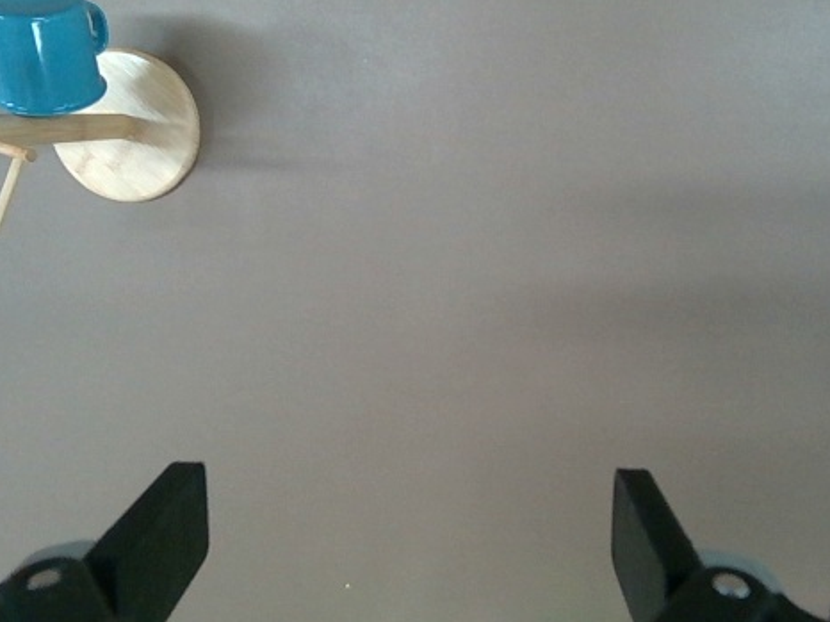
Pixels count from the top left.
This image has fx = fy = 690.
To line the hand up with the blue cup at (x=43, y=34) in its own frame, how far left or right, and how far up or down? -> left: 257 mm / up: 174 mm
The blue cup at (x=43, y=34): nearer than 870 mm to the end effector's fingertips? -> yes
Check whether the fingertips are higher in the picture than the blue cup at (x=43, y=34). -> no
